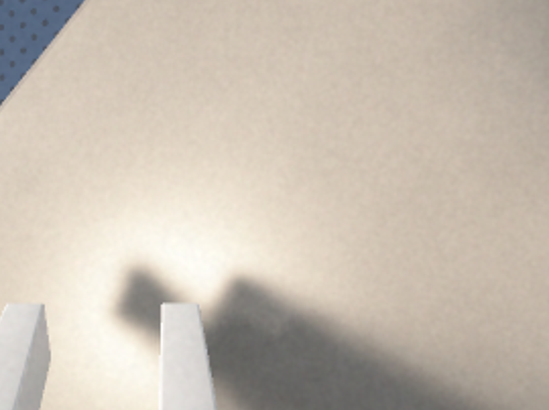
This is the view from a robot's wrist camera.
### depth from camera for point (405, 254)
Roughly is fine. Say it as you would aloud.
ten centimetres

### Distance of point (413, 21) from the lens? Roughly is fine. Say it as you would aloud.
ten centimetres

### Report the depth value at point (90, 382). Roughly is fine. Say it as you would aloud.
eleven centimetres

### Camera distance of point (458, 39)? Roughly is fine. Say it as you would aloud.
ten centimetres

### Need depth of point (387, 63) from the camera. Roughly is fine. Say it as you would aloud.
ten centimetres

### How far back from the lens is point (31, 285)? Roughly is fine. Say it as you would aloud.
eleven centimetres

